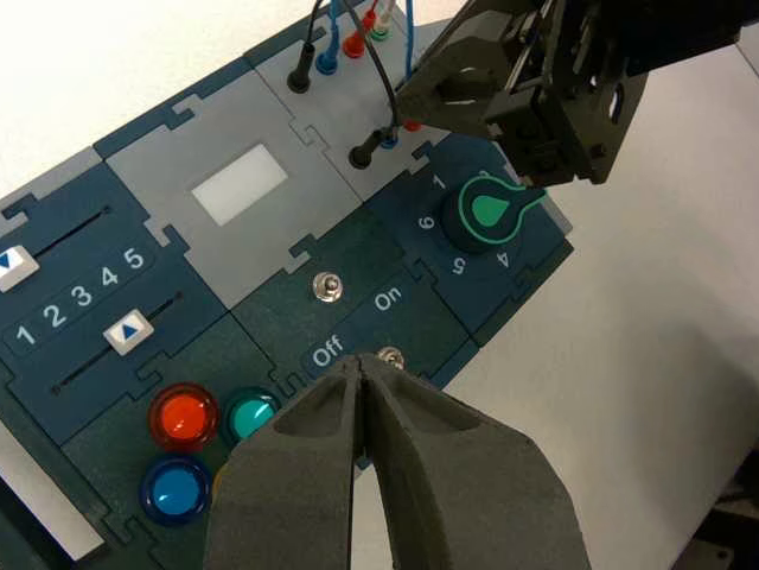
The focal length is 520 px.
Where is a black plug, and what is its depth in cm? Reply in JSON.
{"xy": [299, 82], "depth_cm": 29.2}
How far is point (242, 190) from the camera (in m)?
0.278
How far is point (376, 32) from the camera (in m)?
0.318
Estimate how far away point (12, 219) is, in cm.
24.3
